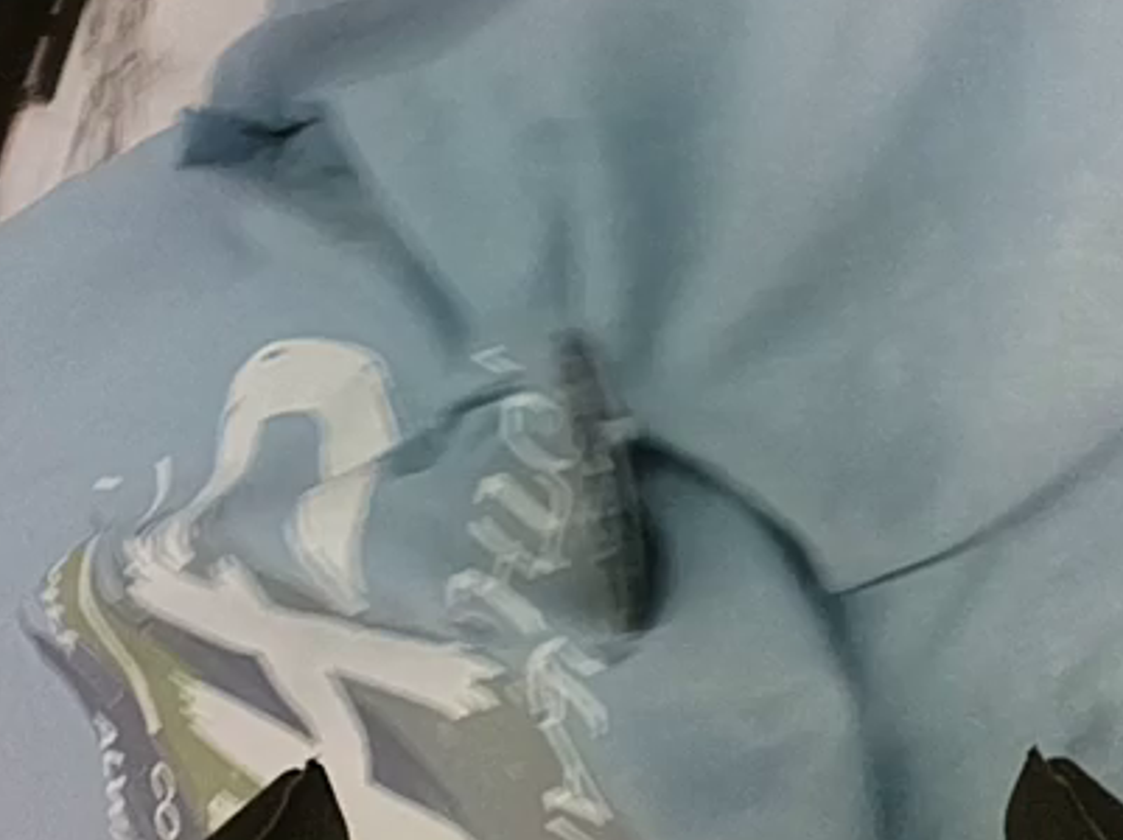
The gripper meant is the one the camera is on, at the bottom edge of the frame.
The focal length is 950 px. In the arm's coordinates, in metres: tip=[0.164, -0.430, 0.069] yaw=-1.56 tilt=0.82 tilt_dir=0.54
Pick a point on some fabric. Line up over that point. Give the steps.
Fabric: at (1026, 203)
Spot straight below the gripper: (816, 755)
Gap right in the picture ≈ 0.037 m
Gap up in the picture ≈ 0.080 m
Picture right, in the arm's axes = (cos(yaw), sin(yaw)) = (cos(-1.56), sin(-1.56)) = (0.011, -1.000)
Picture up, in the arm's axes = (-sin(yaw), cos(yaw)) = (1.000, 0.011)
Move = gap right · picture right + gap up · picture up = 0.037 · (0.011, -1.000) + 0.080 · (1.000, 0.011) = (0.080, -0.036) m
Target = tip + move = (0.164, -0.430) + (0.080, -0.036) = (0.244, -0.466) m
Distance to move = √(0.080² + (-0.036)²) = 0.088 m
Lined up before moving (within 0.02 m)? 0.088 ≥ 0.02, so no
